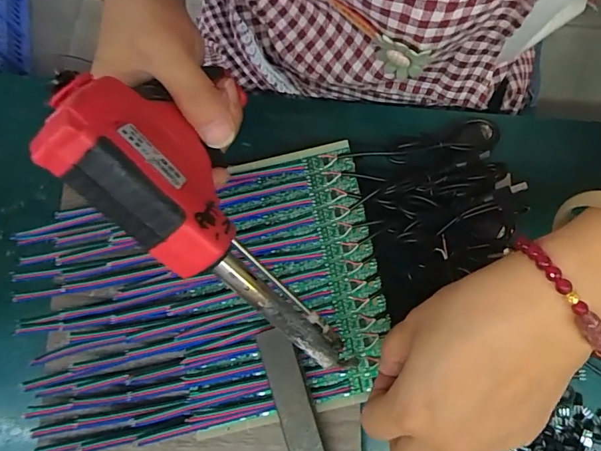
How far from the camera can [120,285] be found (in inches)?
11.74

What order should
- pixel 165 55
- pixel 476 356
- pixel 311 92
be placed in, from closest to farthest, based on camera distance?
pixel 476 356 < pixel 165 55 < pixel 311 92

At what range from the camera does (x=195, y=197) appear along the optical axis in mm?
203

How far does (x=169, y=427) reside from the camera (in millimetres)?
268

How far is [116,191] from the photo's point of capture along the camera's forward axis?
186mm

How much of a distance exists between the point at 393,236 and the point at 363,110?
11.5 centimetres

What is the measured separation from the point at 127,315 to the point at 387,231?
0.17 meters

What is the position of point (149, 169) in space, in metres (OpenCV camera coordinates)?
(-0.060, -0.023, 0.191)

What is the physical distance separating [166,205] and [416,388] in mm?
132

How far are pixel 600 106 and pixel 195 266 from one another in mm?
1180

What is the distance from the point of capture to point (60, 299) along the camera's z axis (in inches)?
12.14

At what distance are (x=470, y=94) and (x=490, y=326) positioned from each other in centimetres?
20.0

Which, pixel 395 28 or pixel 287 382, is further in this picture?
pixel 287 382

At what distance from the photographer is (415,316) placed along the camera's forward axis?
211 millimetres

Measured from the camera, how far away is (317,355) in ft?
0.76

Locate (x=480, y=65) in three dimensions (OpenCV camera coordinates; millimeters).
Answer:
(122, -108, 278)

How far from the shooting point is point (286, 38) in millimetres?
308

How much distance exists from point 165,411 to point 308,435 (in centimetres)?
8.9

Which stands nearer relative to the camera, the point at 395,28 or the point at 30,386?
the point at 395,28

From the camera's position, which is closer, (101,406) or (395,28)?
(395,28)

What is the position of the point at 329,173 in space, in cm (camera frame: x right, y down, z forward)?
(2.1, -3.4, 28.9)

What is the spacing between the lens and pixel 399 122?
12.55 inches

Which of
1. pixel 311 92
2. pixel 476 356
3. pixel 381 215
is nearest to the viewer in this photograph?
pixel 476 356
